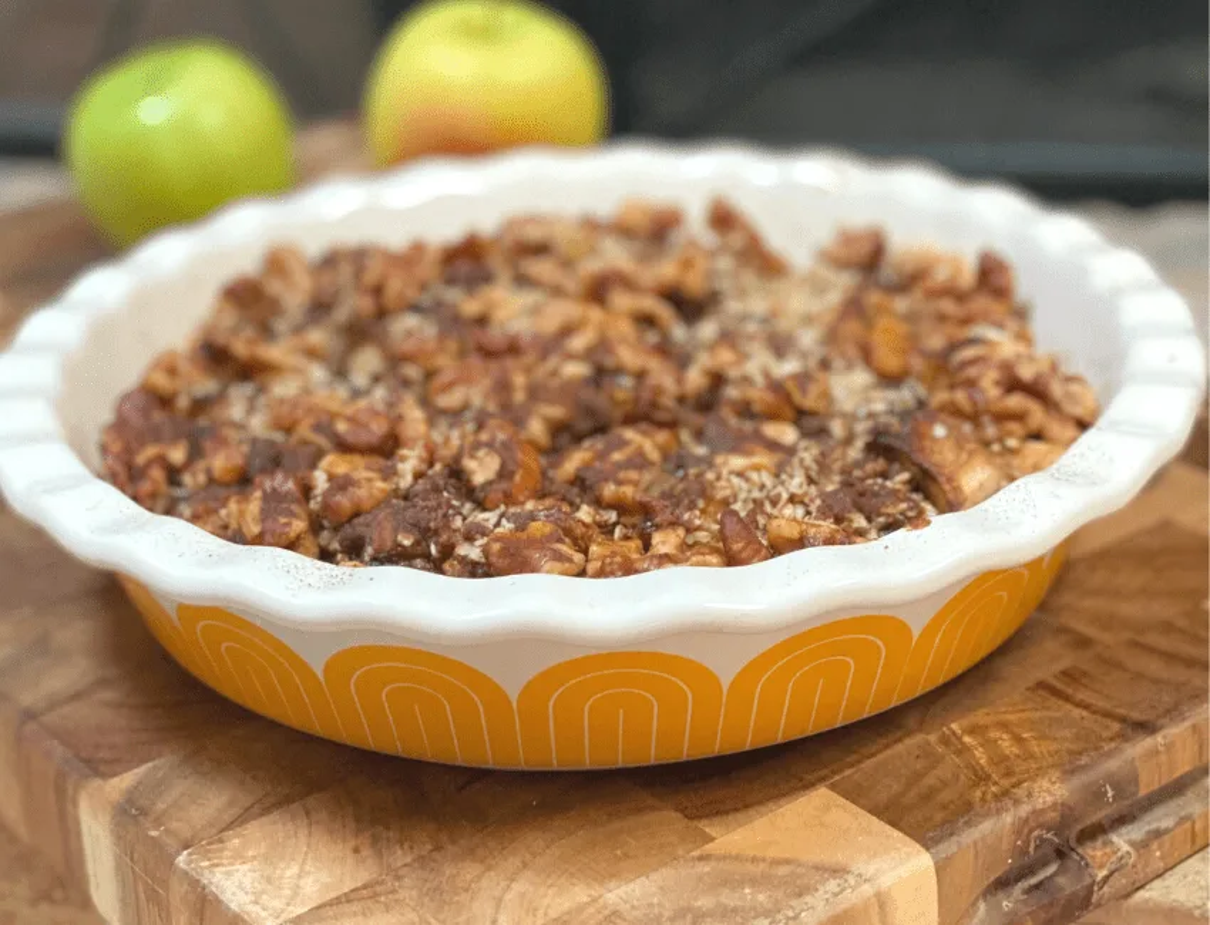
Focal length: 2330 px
the yellow-green apple at pixel (x=177, y=135) breadth ... 7.3 centimetres
the yellow-green apple at pixel (x=177, y=135) z-depth ... 73.8 centimetres
